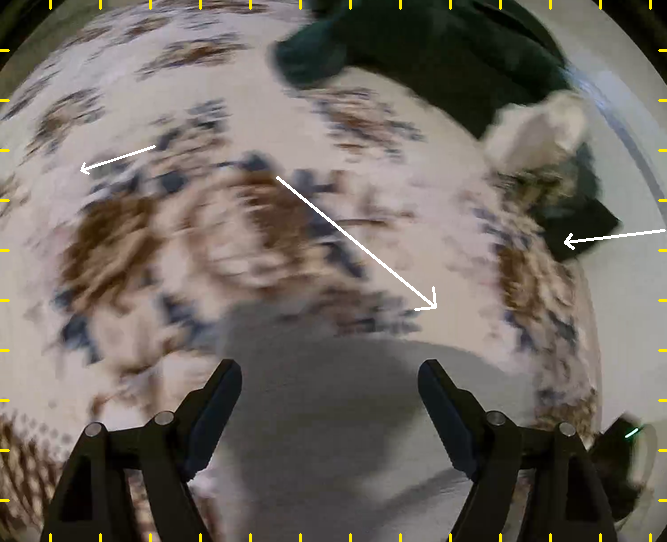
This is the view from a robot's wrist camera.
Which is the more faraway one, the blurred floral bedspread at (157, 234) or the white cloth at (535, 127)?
white cloth

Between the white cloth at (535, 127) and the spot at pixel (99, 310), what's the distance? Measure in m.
0.741

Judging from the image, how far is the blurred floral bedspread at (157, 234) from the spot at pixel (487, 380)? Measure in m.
0.459

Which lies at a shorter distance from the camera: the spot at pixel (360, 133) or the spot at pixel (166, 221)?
spot at pixel (166, 221)

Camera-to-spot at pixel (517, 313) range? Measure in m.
0.390

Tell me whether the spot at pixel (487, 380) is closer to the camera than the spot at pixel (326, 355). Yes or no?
no

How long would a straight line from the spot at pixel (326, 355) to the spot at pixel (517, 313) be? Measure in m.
0.350

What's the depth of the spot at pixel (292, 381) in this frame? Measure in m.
0.246

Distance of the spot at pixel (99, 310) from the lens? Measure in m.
0.201

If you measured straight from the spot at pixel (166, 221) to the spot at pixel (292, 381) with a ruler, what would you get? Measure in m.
0.217

